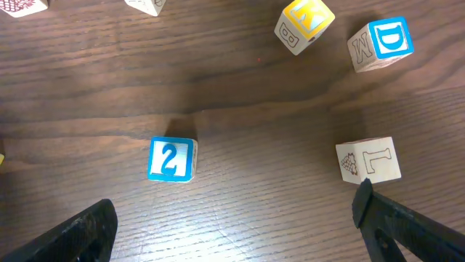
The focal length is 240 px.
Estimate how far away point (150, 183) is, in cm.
19.0
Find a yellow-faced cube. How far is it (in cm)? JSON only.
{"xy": [307, 17], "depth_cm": 17.8}
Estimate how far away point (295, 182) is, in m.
0.20
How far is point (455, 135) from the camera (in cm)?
20.6
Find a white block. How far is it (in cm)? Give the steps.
Location: (367, 156)
Edge pixels: (364, 140), (372, 182)
Size in the image = sqrt((372 - 364)**2 + (182 - 140)**2) = 43 px
Actual size ~ 3.1 cm
Distance from the camera = focal length * actual size / size in the image = 240 * 3.1 / 43 = 17.3 cm
